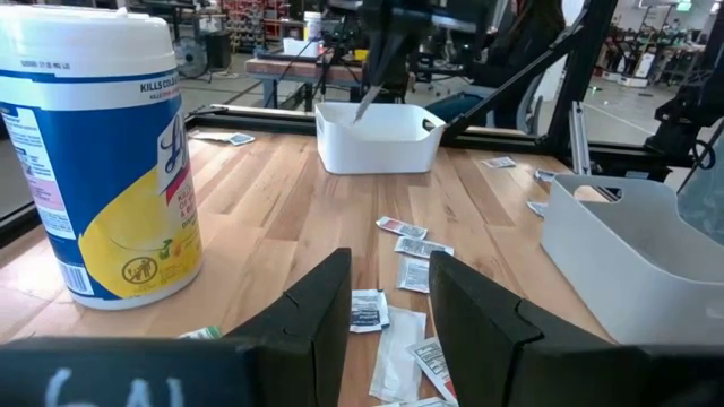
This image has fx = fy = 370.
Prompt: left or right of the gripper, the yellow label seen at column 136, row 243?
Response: Left

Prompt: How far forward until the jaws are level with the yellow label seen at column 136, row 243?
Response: Approx. 150 mm

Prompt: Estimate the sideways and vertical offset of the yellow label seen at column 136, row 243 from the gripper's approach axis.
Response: 183 mm left and 64 mm down

